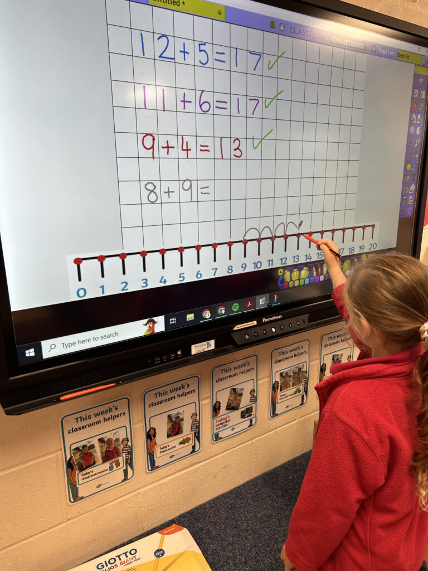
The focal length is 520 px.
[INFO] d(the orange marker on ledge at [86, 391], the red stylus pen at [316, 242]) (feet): 3.0
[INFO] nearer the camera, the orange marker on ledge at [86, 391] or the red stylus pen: orange marker on ledge
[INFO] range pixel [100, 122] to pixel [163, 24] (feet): 1.1
